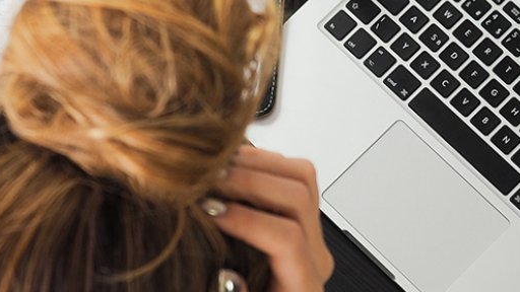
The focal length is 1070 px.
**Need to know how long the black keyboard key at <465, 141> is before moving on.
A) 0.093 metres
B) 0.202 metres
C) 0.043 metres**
A)

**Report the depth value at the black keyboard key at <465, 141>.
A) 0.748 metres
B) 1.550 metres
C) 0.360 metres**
A)

